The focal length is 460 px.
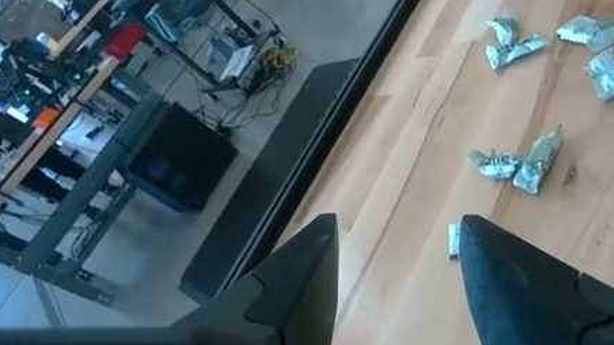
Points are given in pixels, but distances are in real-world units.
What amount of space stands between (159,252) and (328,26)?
1.81 m

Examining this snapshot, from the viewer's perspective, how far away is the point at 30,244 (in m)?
2.77

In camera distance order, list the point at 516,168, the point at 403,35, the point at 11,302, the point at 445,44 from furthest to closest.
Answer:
the point at 11,302 → the point at 403,35 → the point at 445,44 → the point at 516,168

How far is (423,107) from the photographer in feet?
1.45

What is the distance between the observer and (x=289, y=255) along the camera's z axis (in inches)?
3.29

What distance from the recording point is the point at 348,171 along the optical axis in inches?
18.60

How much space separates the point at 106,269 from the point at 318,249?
352.9 centimetres

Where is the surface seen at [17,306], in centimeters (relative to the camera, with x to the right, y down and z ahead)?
(-236.5, 109.8, 407.0)

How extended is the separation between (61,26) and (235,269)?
3.84 metres

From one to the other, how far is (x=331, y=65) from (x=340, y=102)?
2.23 meters

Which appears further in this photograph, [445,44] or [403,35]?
[403,35]

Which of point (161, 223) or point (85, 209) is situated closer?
point (85, 209)

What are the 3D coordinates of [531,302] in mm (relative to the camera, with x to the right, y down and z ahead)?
(35, 20, 68)

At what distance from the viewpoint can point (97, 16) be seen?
321.0 centimetres

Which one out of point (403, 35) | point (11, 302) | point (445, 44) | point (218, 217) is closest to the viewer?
point (445, 44)

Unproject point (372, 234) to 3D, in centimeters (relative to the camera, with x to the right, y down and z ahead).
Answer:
(5.8, 5.3, 39.4)

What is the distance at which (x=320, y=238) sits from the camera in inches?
3.59

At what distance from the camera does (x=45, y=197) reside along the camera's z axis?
2912 millimetres

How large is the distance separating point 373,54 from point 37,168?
2815mm

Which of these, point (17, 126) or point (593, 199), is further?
point (17, 126)

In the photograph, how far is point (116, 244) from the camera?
3419 mm

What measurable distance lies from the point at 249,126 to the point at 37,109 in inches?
48.39

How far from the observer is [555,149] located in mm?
303
